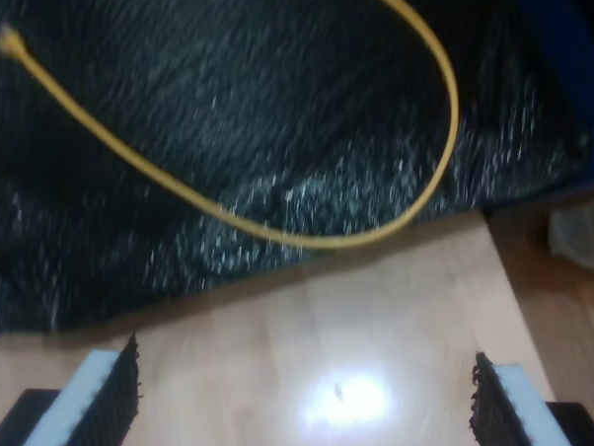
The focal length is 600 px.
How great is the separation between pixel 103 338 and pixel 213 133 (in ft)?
0.650

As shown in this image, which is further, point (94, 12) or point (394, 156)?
point (94, 12)

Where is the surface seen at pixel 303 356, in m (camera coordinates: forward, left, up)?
(0.506, -0.005, -0.112)

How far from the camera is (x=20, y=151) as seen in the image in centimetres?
50.9

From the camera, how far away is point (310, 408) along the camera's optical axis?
0.493m

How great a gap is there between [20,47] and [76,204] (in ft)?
0.530

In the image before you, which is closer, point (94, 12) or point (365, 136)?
point (365, 136)

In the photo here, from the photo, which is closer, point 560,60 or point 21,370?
point 21,370

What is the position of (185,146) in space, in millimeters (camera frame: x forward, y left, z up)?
(506, 94, 64)

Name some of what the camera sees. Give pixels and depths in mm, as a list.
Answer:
- mat (233, 100): 519 mm

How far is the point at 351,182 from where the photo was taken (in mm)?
488

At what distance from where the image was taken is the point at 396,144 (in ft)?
1.635

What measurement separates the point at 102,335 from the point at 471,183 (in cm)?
33.4

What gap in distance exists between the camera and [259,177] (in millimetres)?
495

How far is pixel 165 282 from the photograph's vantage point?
46.8 cm

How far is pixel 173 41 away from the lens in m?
0.537

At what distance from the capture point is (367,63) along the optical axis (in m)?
0.529

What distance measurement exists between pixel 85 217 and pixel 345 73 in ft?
0.821
